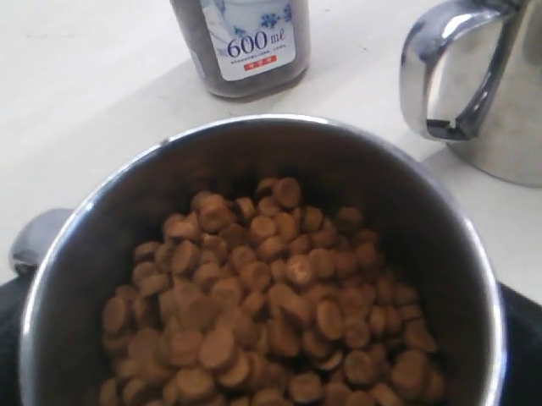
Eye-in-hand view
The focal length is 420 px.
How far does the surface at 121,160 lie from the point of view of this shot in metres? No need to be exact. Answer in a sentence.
From where the picture was taken, the surface at 121,160 is about 0.21m away.

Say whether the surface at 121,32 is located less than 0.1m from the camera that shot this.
Nope

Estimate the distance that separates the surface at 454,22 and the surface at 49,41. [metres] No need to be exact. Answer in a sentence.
Going straight from the surface at 454,22 to the surface at 49,41 covers 0.27m.

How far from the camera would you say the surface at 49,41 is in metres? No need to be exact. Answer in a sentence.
In this image, the depth of the surface at 49,41 is roughly 0.29m.

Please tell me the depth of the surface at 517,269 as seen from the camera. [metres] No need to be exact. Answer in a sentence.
Seen from the camera, the surface at 517,269 lies at a depth of 0.14m.

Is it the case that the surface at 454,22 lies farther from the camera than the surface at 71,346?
Yep

